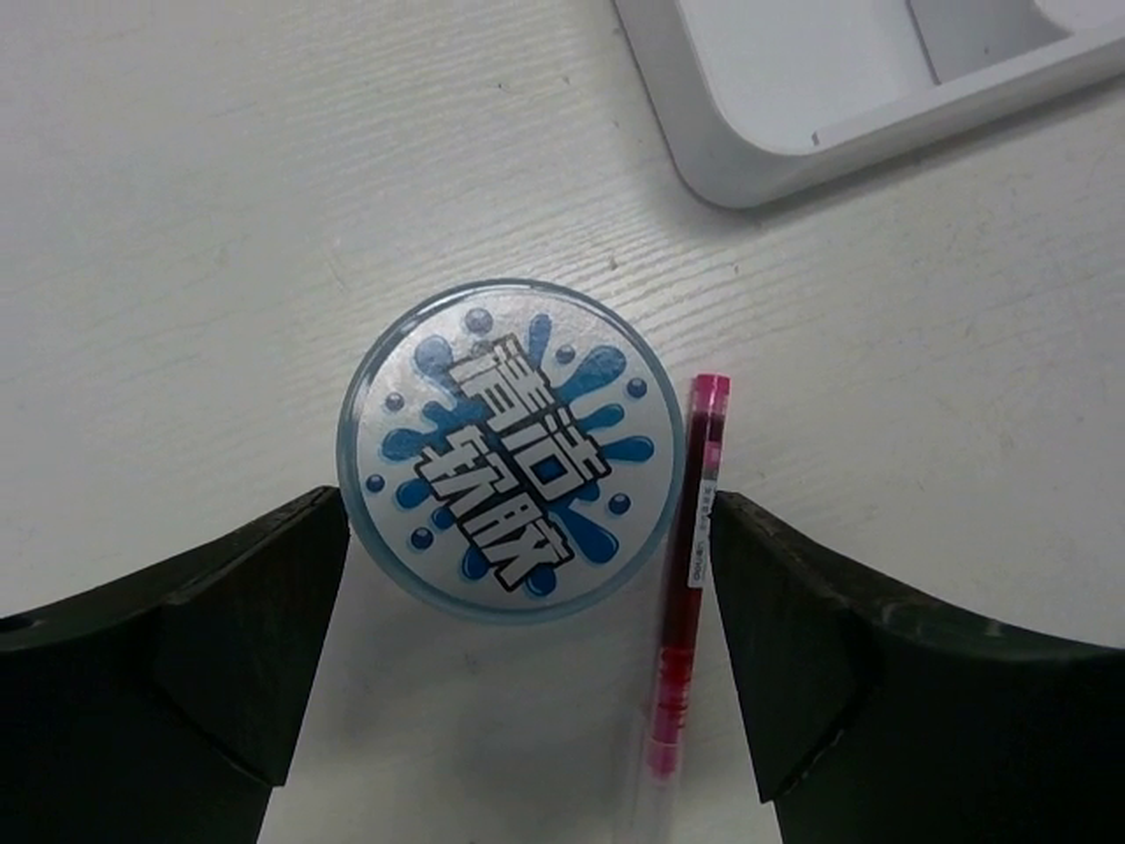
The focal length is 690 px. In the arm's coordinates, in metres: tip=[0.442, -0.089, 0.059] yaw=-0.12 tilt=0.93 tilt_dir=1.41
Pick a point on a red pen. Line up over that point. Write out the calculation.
Red pen: pixel (681, 572)
Spot straight below the gripper: (524, 506)
Offset right in the picture: about 0.044 m
Offset up in the picture: about -0.021 m
Picture right, in the arm's axes = (cos(yaw), sin(yaw)) = (cos(-0.12), sin(-0.12)) = (0.993, -0.120)
Picture up, in the arm's axes = (-sin(yaw), cos(yaw)) = (0.120, 0.993)
Move = offset right * picture right + offset up * picture up = 0.044 * (0.993, -0.120) + (-0.021) * (0.120, 0.993) = (0.041, -0.026) m
New position = tip + move = (0.442, -0.089) + (0.041, -0.026) = (0.483, -0.115) m
Length of the move = sqrt(0.041^2 + (-0.026)^2) = 0.049 m
Lined up to begin with (within 0.02 m)? 0.049 >= 0.02, so no
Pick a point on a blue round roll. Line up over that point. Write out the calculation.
Blue round roll: pixel (507, 447)
Spot straight below the gripper: (524, 506)
Offset right in the picture: about -0.003 m
Offset up in the picture: about 0.013 m
Picture right, in the arm's axes = (cos(yaw), sin(yaw)) = (cos(-0.12), sin(-0.12)) = (0.993, -0.120)
Picture up, in the arm's axes = (-sin(yaw), cos(yaw)) = (0.120, 0.993)
Move = offset right * picture right + offset up * picture up = -0.003 * (0.993, -0.120) + 0.013 * (0.120, 0.993) = (-0.001, 0.013) m
New position = tip + move = (0.442, -0.089) + (-0.001, 0.013) = (0.441, -0.076) m
Length of the move = sqrt((-0.001)^2 + 0.013^2) = 0.013 m
Lined up to begin with (within 0.02 m)? 0.013 < 0.02, so yes
